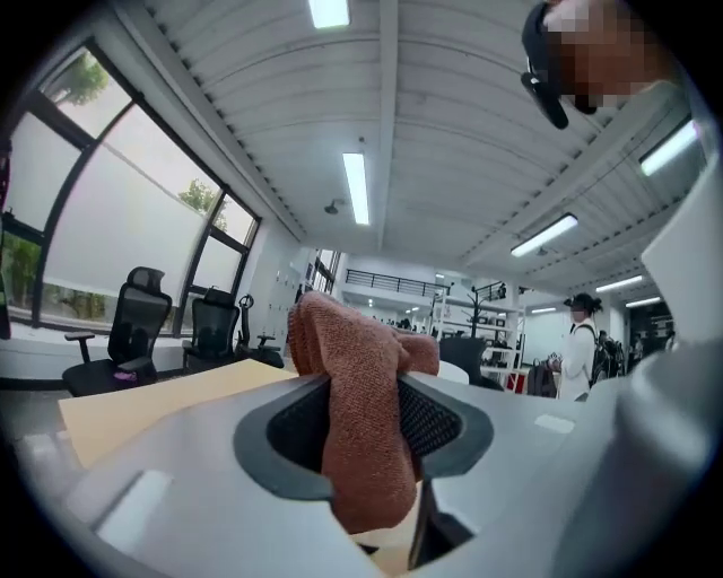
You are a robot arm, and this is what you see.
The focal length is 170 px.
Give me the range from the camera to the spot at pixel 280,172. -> 191.0 centimetres
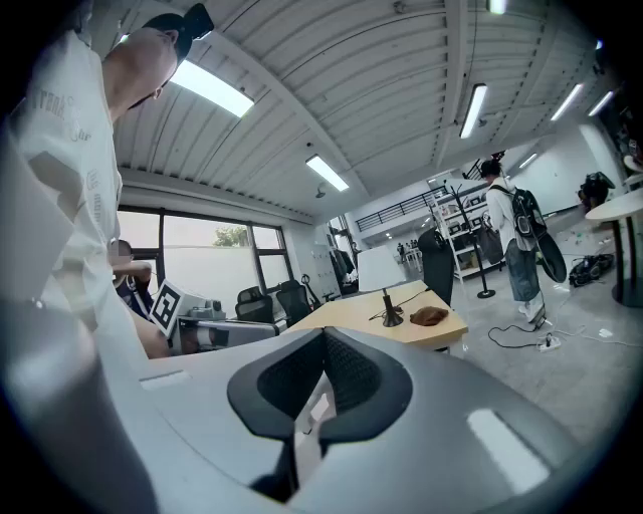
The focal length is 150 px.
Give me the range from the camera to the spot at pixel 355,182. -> 291.0 centimetres
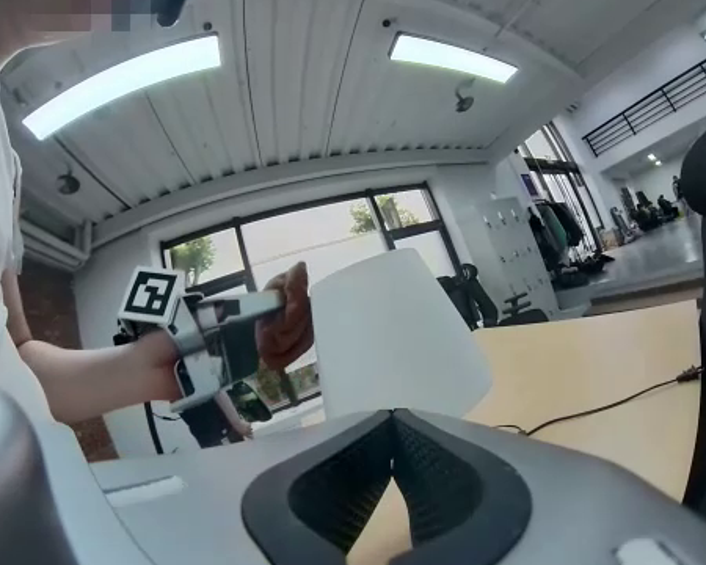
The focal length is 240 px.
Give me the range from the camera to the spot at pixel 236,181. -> 225.6 centimetres
